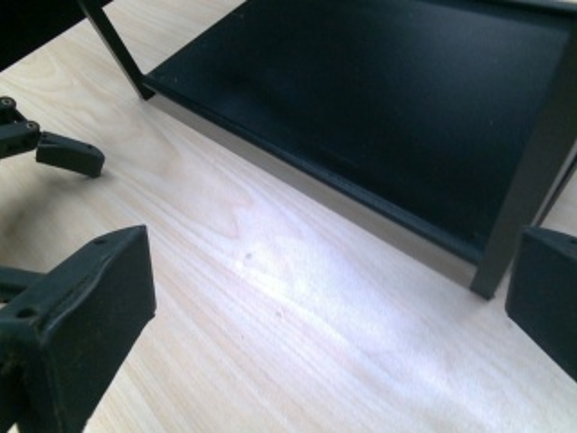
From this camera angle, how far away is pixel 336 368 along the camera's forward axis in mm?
184

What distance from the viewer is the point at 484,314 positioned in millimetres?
182

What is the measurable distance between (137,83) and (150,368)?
0.731 ft

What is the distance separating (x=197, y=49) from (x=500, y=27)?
8.98 inches

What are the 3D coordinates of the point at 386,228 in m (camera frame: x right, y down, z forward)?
(0.055, 0.007, 0.220)

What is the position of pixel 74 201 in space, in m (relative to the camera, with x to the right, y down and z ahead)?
(-0.149, -0.011, 0.274)

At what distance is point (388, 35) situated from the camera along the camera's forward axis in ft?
0.93

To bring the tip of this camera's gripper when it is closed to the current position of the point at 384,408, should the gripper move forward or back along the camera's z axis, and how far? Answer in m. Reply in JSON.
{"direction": "forward", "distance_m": 0.057}

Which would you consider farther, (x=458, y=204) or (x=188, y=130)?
(x=188, y=130)

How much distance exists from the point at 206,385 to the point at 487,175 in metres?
0.18

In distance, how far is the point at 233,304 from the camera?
21.1 centimetres

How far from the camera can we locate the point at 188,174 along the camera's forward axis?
272 millimetres

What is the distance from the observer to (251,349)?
19.7cm

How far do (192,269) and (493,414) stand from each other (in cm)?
16.4

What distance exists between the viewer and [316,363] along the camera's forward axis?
0.615ft

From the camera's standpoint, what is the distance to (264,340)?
0.20 metres

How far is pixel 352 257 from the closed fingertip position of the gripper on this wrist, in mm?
105

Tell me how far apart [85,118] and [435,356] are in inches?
12.56

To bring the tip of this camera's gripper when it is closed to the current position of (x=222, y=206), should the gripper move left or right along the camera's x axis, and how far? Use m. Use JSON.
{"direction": "left", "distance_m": 0.052}

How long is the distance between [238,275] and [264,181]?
0.07 meters

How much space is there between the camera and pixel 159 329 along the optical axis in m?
0.21

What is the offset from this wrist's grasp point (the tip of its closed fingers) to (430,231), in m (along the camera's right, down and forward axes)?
(0.060, 0.001, 0.082)

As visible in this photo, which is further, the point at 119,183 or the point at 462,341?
the point at 119,183

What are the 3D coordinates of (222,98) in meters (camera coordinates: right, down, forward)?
(-0.047, -0.085, 0.281)

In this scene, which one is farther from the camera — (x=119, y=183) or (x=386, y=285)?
(x=119, y=183)
